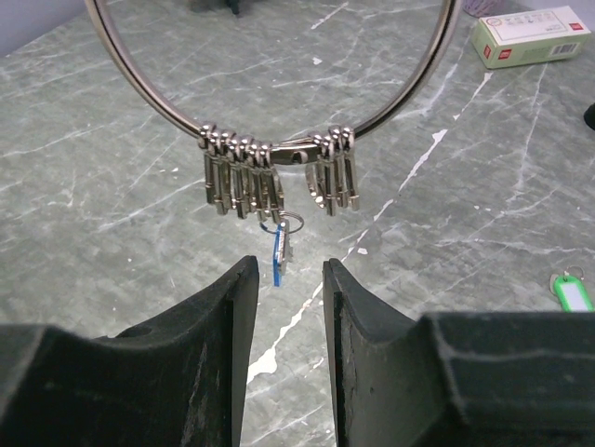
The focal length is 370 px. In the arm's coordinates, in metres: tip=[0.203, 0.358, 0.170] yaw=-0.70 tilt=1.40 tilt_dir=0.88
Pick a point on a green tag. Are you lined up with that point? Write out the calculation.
Green tag: pixel (569, 289)
Going straight down, the gripper lands at: (308, 343)
Error right in the picture: about 0.219 m
Error up in the picture: about 0.044 m
Picture right, in the arm's axes = (cos(yaw), sin(yaw)) = (cos(-0.70), sin(-0.70)) = (0.765, -0.644)
Picture up, in the arm's axes = (-sin(yaw), cos(yaw)) = (0.644, 0.765)
Move = error right * picture right + error up * picture up = 0.219 * (0.765, -0.644) + 0.044 * (0.644, 0.765) = (0.196, -0.107) m
Target = tip + move = (0.203, 0.358) + (0.196, -0.107) = (0.399, 0.251) m
Distance to move = sqrt(0.196^2 + (-0.107)^2) = 0.223 m
Lined up (within 0.02 m)? 0.223 >= 0.02, so no
